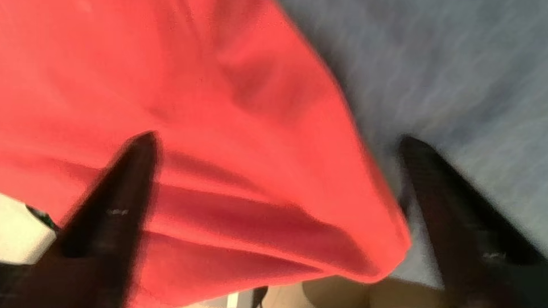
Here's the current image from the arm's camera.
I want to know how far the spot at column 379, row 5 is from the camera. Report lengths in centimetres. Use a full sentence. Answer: Judging by eye, the spot at column 379, row 5 is 9.8cm from the camera.
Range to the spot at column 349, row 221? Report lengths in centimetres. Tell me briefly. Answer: The depth of the spot at column 349, row 221 is 12.3cm.
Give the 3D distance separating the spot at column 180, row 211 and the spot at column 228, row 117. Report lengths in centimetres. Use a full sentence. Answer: The estimated distance from the spot at column 228, row 117 to the spot at column 180, row 211 is 4.5cm.
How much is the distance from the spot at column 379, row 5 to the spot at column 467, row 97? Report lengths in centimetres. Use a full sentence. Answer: The Euclidean distance from the spot at column 379, row 5 to the spot at column 467, row 97 measures 3.7cm.
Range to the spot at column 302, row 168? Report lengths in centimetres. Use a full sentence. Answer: In this image, the depth of the spot at column 302, row 168 is roughly 11.2cm.
